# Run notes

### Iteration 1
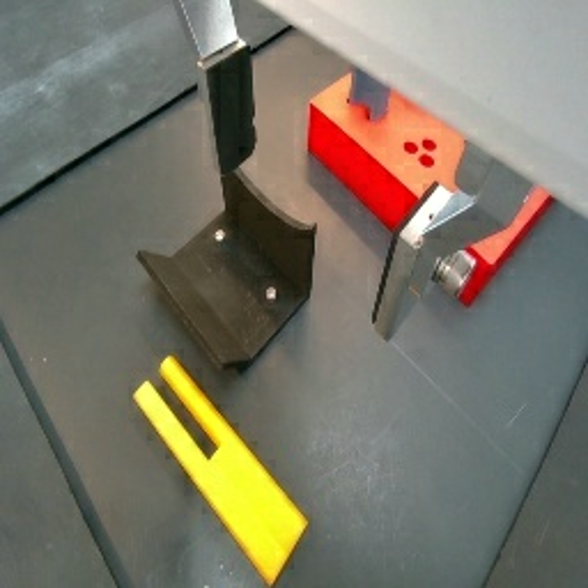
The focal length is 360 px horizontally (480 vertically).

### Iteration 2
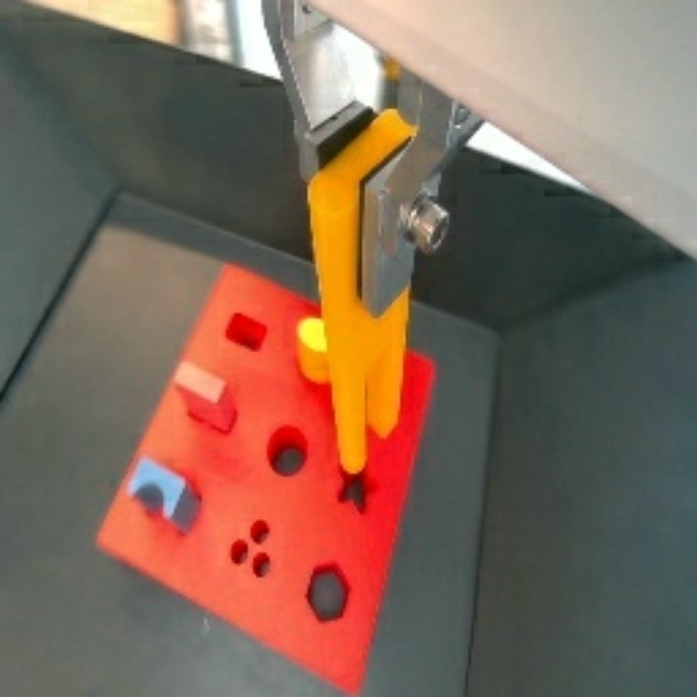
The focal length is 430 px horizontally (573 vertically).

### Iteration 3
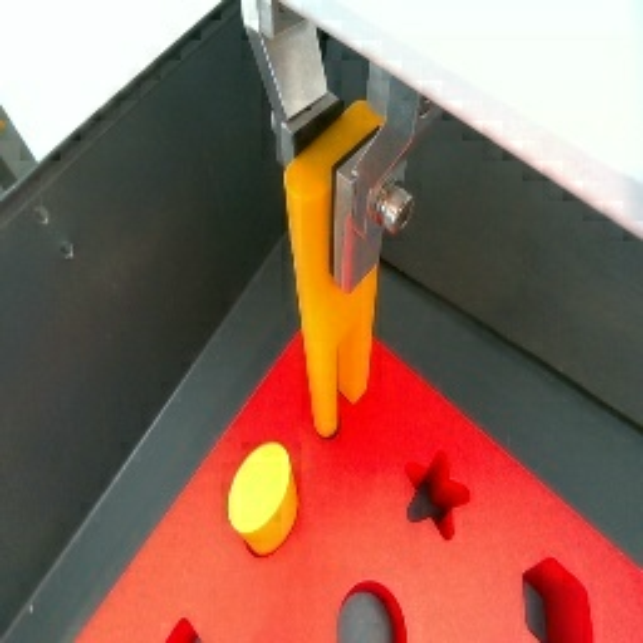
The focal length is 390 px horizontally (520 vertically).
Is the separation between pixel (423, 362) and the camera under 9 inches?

no

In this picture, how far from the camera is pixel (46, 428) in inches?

roughly 9.4 inches

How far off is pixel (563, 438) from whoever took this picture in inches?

roughly 11.1 inches

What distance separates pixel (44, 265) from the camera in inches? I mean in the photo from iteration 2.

roughly 18.3 inches

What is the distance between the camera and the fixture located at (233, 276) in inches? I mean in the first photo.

roughly 13.6 inches

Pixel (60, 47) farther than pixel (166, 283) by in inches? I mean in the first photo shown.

roughly 3.8 inches

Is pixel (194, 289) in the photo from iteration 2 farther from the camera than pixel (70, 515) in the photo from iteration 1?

yes

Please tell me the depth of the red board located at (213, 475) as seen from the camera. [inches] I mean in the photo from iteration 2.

roughly 14.5 inches

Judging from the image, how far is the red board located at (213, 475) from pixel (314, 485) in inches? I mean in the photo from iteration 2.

roughly 3.5 inches

